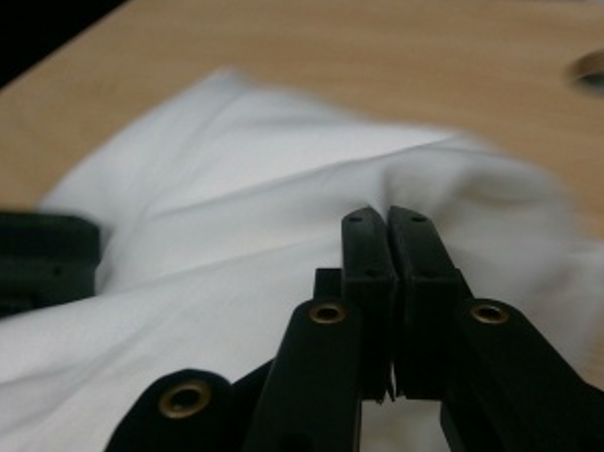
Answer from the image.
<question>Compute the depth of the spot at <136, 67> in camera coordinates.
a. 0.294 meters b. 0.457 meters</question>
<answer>b</answer>
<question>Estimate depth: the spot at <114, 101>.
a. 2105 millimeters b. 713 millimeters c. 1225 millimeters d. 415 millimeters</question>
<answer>d</answer>
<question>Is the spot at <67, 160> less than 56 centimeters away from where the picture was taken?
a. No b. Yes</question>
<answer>b</answer>
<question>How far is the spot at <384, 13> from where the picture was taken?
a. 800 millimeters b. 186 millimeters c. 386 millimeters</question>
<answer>c</answer>
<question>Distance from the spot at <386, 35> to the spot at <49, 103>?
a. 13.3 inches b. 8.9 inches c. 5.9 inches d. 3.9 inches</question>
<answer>a</answer>
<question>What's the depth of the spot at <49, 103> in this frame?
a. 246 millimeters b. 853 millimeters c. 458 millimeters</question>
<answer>c</answer>
